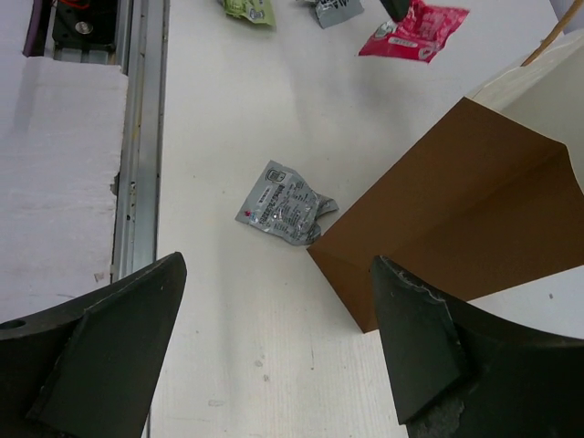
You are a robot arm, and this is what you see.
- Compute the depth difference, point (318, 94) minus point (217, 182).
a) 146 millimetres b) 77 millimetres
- b
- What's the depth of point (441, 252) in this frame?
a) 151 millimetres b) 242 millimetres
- b
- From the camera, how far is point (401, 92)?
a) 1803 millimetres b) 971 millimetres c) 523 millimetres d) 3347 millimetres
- c
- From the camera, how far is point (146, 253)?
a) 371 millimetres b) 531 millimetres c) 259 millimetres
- a
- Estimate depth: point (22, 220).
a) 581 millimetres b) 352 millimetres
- b
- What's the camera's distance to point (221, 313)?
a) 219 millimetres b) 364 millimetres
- b
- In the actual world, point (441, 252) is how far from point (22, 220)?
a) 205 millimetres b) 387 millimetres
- b
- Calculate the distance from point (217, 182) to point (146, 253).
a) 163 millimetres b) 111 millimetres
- b
